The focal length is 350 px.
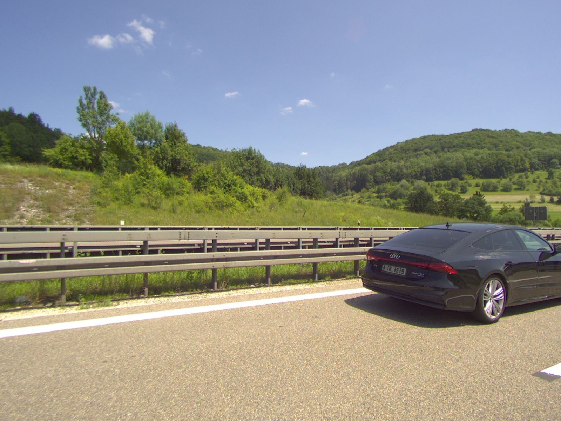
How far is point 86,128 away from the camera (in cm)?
4934

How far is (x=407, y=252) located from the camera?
4848 millimetres

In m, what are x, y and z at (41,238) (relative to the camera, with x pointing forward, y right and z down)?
(5.54, -3.87, 0.43)

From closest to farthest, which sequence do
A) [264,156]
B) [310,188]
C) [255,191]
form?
[255,191]
[264,156]
[310,188]

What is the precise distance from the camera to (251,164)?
61.8 meters

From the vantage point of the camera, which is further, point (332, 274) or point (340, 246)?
point (340, 246)

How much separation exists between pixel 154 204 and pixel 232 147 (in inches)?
1548

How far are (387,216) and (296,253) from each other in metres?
35.7

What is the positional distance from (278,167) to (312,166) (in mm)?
8373

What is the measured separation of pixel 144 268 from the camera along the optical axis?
6095 mm

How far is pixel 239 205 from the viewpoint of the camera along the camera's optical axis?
110 ft

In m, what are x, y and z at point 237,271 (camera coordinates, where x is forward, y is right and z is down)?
(7.96, -1.00, 1.35)

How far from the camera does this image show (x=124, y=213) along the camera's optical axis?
27.1m

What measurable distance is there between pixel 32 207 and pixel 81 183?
5696 mm

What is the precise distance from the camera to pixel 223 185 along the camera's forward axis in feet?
119

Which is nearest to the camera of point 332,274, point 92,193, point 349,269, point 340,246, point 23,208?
point 349,269

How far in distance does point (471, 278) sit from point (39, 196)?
1217 inches

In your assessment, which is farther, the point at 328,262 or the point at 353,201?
the point at 353,201

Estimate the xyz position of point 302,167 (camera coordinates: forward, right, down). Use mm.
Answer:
(76310, 4807, -9006)

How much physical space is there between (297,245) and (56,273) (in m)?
5.79

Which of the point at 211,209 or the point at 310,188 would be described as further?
the point at 310,188

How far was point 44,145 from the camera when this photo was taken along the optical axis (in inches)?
1844

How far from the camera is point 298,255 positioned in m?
7.90
